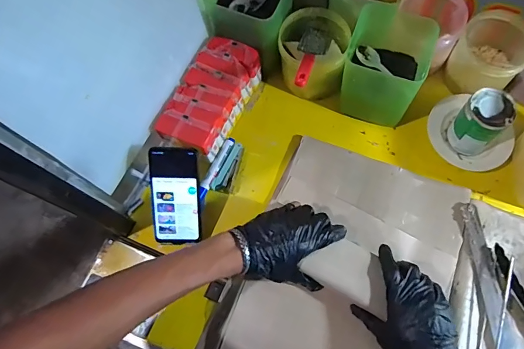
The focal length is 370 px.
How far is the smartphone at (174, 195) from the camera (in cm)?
56.6
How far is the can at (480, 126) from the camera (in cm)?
62.2
